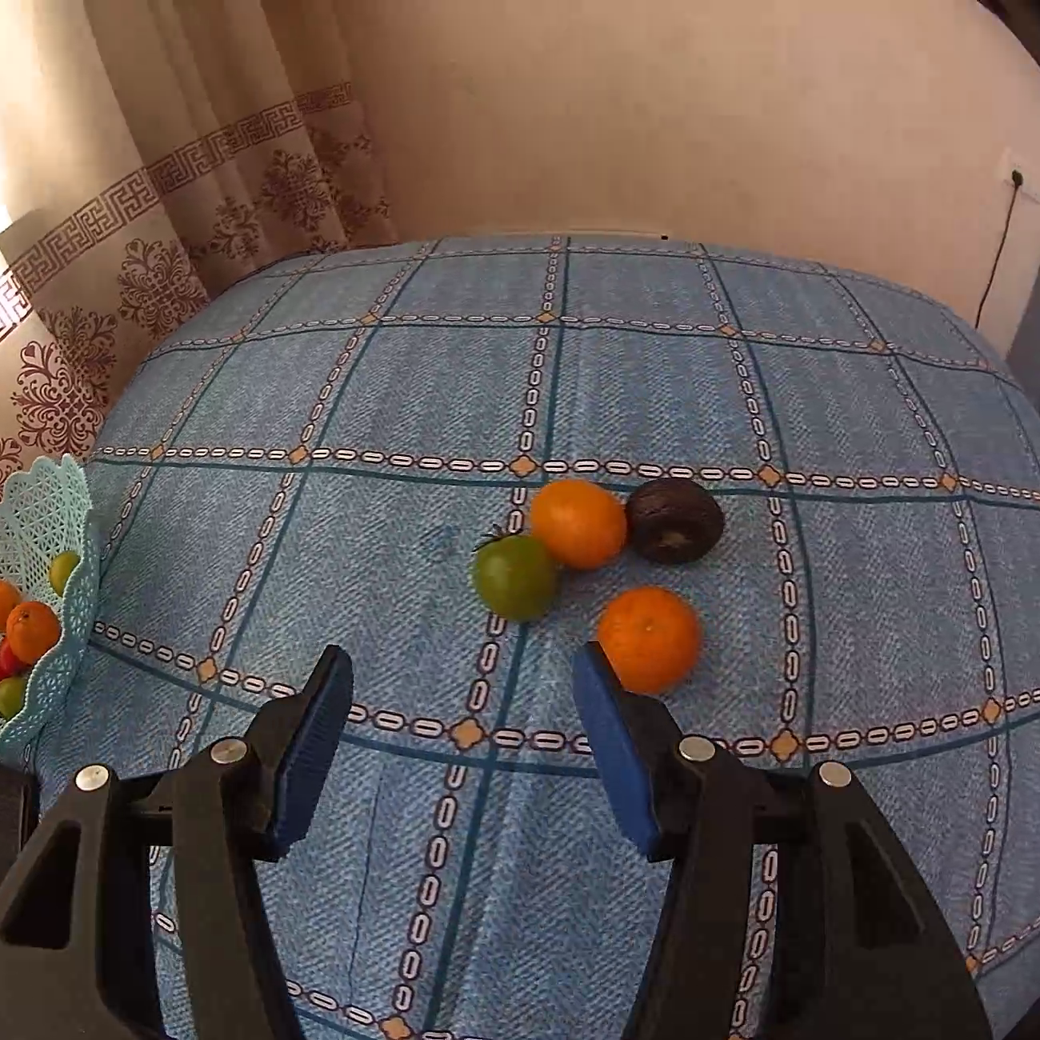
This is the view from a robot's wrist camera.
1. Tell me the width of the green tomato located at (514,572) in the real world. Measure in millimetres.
The real-world width of the green tomato located at (514,572) is close to 32 millimetres.
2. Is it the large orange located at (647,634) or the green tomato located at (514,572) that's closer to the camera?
Between the large orange located at (647,634) and the green tomato located at (514,572), the lens is nearest to the large orange.
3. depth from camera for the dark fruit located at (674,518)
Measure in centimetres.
From where the picture was taken, the dark fruit located at (674,518) is about 18.0 centimetres away.
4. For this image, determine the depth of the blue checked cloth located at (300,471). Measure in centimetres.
In this image, the depth of the blue checked cloth located at (300,471) is roughly 26.2 centimetres.
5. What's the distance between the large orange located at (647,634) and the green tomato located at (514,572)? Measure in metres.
distance from the large orange located at (647,634) to the green tomato located at (514,572) is roughly 0.054 metres
